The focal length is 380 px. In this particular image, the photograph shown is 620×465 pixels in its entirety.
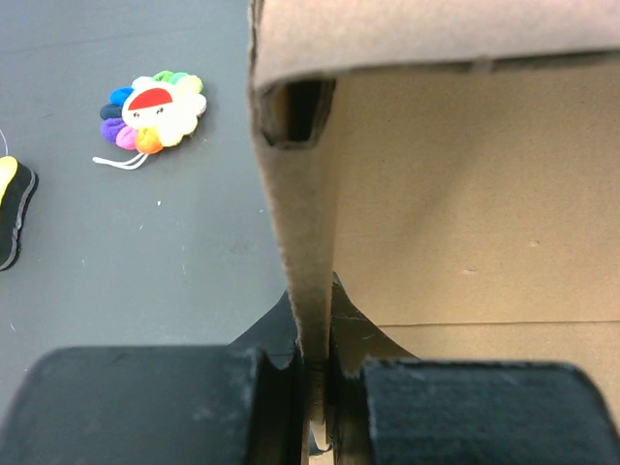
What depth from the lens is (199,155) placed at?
251 mm

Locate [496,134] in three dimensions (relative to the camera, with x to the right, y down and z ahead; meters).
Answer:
(0.055, -0.030, 0.114)

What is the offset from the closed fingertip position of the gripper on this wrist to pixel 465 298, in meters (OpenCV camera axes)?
(0.072, 0.013, 0.034)

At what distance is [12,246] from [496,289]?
0.283 meters

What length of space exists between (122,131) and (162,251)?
0.269 ft

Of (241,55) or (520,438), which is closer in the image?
(520,438)

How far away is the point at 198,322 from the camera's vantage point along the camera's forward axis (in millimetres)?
216

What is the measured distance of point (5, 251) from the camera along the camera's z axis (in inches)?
9.09

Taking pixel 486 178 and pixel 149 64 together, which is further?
pixel 149 64

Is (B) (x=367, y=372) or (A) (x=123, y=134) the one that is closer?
(B) (x=367, y=372)

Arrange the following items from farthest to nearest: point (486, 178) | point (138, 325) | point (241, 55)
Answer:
1. point (241, 55)
2. point (138, 325)
3. point (486, 178)

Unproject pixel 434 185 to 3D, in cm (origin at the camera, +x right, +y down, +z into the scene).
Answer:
(4.1, -1.6, 13.1)

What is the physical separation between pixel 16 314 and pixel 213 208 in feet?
0.439

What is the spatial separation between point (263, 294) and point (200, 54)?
187 mm

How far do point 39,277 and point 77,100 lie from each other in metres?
0.132

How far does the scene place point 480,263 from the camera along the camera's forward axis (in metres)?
0.165

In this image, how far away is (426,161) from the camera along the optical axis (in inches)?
4.83

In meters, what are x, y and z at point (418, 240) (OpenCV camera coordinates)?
(0.042, 0.003, 0.154)

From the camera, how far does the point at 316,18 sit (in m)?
0.047

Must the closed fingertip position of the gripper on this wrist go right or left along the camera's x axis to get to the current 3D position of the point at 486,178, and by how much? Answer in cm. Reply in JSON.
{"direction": "right", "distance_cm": 5.7}

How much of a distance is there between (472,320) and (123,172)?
233 millimetres

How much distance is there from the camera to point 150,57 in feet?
0.924

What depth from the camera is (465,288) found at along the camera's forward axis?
178mm

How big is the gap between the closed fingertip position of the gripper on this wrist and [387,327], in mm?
71

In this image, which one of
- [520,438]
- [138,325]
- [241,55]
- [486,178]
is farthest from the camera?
[241,55]

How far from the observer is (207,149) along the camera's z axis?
0.251 metres

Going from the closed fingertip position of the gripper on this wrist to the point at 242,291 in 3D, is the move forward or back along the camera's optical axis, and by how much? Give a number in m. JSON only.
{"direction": "forward", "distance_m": 0.070}
